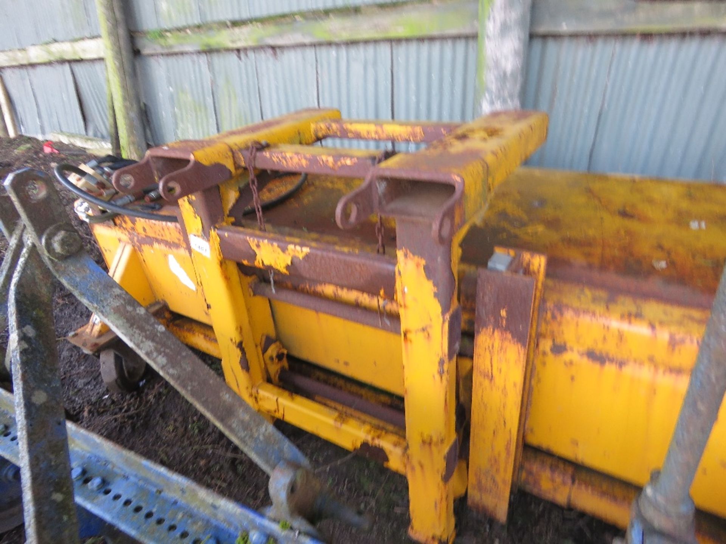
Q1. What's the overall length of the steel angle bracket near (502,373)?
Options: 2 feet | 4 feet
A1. 2 feet

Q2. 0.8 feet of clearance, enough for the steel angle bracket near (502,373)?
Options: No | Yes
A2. Yes

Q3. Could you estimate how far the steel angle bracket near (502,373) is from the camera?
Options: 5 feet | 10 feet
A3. 5 feet

